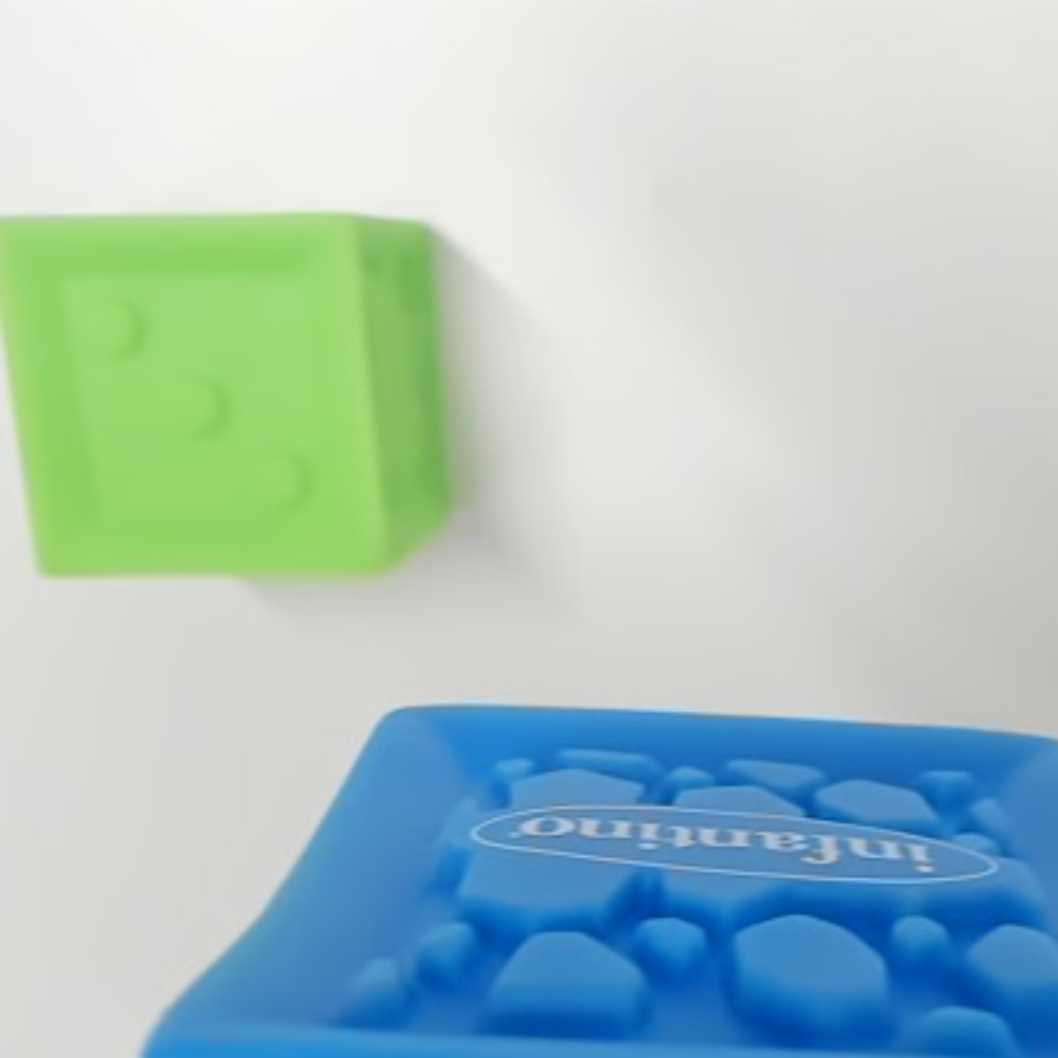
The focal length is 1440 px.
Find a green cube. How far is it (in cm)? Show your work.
Position in the image: (224, 373)
Edge pixels: (14, 397), (437, 392)
Size in pixels = √((437 - 14)² + (397 - 392)²) = 423 px
True size ≈ 6.8 cm
Depth = focal length · true size / size in pixels = 1440 · 6.8 / 423 = 23.1 cm
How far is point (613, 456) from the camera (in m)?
0.272
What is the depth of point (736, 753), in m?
0.106
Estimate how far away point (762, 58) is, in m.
0.254
